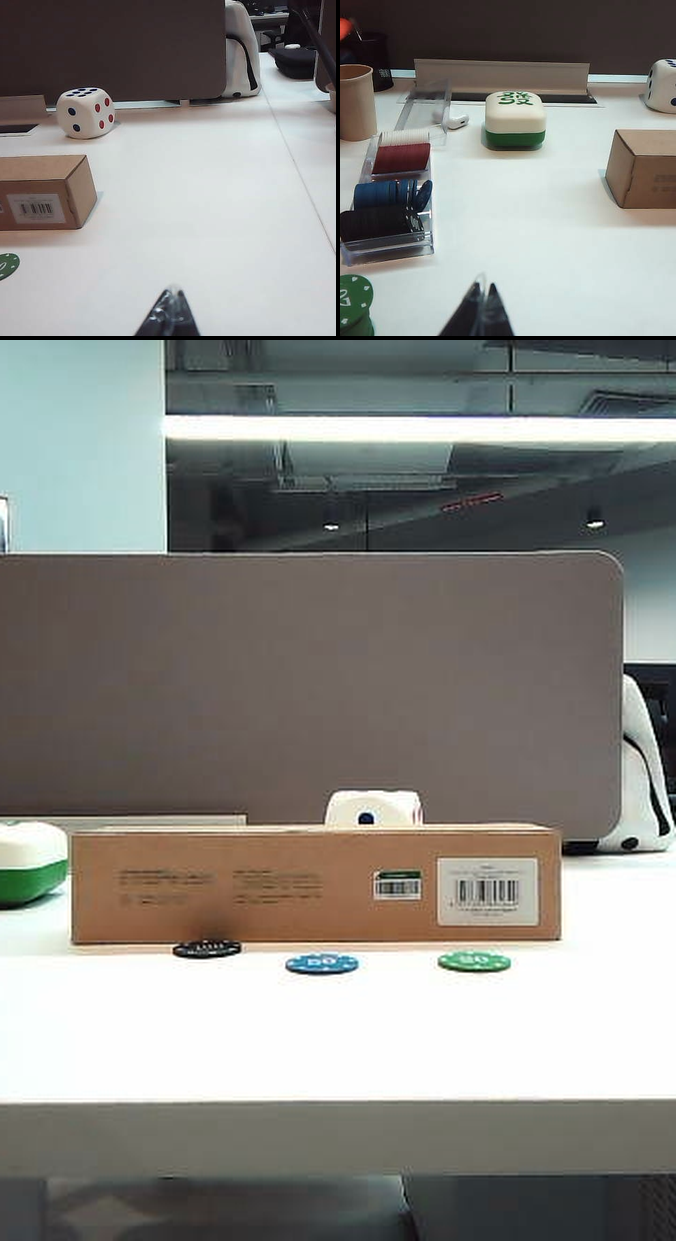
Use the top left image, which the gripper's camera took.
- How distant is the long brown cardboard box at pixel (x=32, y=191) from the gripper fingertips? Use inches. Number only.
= 12.3
